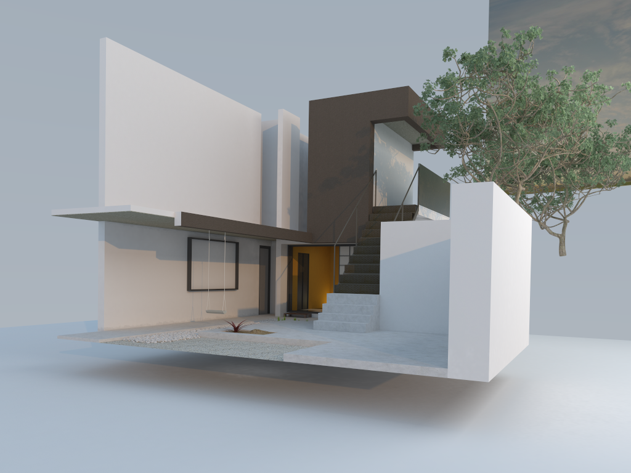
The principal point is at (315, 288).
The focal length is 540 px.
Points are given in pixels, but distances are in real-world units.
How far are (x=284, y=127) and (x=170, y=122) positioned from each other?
12.7 ft

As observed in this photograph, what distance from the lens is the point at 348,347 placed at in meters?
8.43

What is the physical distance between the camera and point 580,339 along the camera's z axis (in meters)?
17.0

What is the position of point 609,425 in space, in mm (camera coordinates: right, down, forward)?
(3778, 1768, 6999)

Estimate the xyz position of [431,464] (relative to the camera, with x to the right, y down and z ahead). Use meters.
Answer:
(1.16, 1.76, 5.42)

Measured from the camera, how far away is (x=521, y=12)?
2334cm

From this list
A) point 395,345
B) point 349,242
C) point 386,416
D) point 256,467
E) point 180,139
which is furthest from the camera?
point 349,242

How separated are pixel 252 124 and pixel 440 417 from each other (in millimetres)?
10820

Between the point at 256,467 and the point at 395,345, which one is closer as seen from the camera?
the point at 256,467

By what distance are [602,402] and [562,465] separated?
11.2ft

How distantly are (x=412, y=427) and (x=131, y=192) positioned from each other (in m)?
7.82

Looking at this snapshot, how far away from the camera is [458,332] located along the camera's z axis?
6567 mm

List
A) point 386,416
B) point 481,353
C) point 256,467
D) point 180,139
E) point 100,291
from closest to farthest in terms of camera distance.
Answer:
1. point 256,467
2. point 481,353
3. point 386,416
4. point 100,291
5. point 180,139

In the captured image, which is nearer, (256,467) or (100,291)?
(256,467)

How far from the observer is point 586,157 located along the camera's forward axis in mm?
16174

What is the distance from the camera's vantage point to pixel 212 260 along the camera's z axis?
45.4 feet

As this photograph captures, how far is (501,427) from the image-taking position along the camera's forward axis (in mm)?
6828

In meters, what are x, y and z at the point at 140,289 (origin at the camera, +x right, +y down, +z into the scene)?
(-3.76, 0.04, 11.68)

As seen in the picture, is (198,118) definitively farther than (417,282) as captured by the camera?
Yes

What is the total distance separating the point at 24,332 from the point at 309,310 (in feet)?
28.4

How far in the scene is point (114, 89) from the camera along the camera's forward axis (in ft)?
35.9

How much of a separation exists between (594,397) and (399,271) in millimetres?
4211

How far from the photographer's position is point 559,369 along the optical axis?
1131 centimetres
